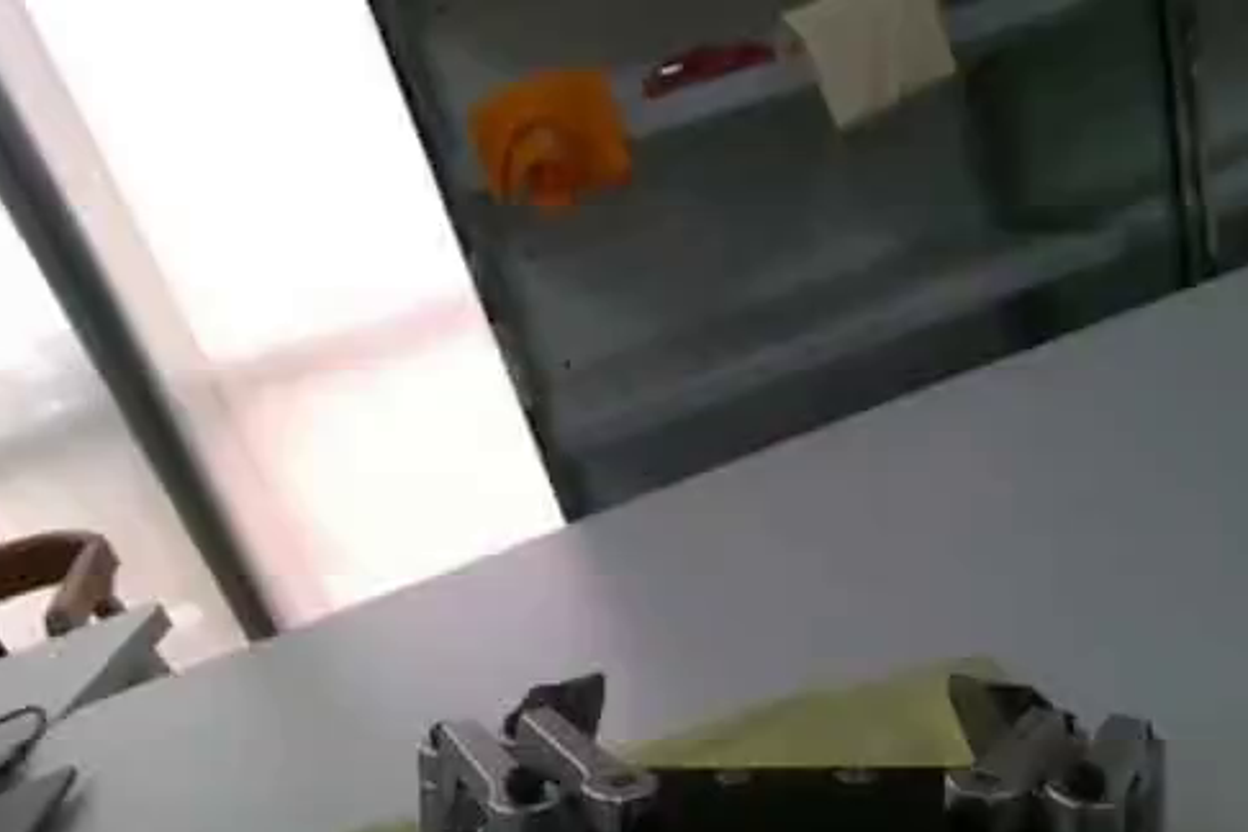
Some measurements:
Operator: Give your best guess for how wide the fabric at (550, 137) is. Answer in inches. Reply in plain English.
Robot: Roughly 6.9 inches.
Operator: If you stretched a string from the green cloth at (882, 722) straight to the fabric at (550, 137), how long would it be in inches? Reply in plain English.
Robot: It comes to 36.3 inches.
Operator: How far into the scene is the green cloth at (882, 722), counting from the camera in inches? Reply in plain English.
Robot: Around 12.4 inches.
